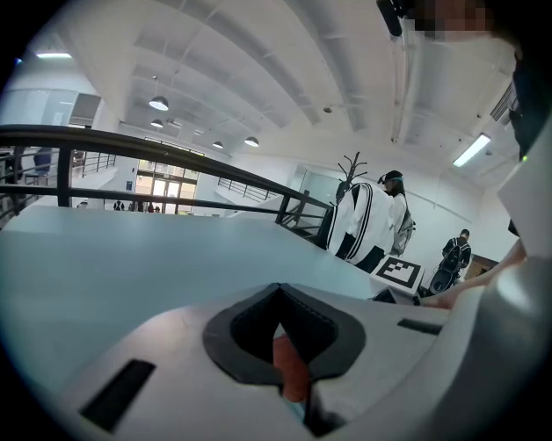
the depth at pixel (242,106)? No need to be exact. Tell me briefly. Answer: Roughly 3.8 metres.
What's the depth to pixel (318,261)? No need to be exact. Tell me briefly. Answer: Depth: 0.5 metres.
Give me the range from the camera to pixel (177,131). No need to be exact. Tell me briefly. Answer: I'd estimate 4.3 metres.
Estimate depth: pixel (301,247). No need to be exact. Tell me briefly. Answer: Estimated at 0.6 metres.
